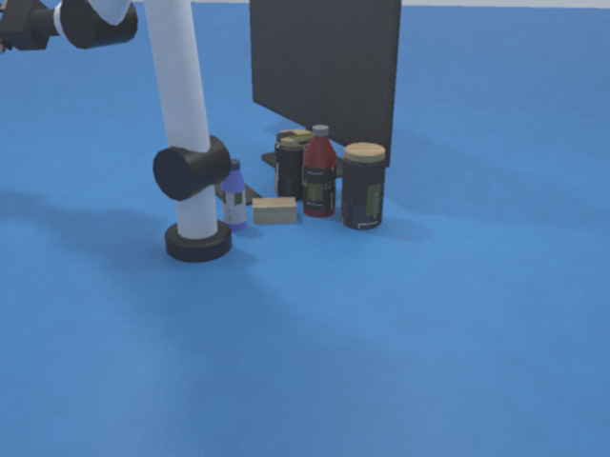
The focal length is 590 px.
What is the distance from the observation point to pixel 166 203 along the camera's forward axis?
1213mm

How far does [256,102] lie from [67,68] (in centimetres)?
132.4

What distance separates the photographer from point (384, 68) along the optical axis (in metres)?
1.086

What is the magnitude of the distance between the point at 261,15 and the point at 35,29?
0.583 meters

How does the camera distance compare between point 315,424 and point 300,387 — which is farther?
point 300,387

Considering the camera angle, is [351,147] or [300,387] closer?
[300,387]

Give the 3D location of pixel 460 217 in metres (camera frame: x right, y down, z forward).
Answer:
(0.307, -0.022, 1.158)

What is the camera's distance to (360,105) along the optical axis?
1.177 m

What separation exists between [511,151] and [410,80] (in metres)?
0.897

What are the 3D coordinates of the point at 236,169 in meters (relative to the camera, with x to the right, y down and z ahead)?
(-0.122, -0.105, 1.052)

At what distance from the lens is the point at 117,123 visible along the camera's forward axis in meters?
1.750

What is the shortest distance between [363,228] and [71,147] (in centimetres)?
87.6

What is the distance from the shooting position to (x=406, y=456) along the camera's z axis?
24.24 inches

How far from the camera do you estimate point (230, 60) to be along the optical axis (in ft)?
8.877

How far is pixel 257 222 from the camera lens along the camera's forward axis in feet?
3.683

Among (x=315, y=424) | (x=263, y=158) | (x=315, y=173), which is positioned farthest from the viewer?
(x=263, y=158)

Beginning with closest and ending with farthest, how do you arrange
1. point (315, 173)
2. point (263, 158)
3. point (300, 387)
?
point (300, 387)
point (315, 173)
point (263, 158)

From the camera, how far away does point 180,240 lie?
0.984 metres

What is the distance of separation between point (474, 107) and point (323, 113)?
84.0cm

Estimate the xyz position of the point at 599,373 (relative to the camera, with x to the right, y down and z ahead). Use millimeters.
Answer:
(370, 182, 737)

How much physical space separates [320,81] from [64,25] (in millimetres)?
530

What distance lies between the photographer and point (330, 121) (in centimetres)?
129.0
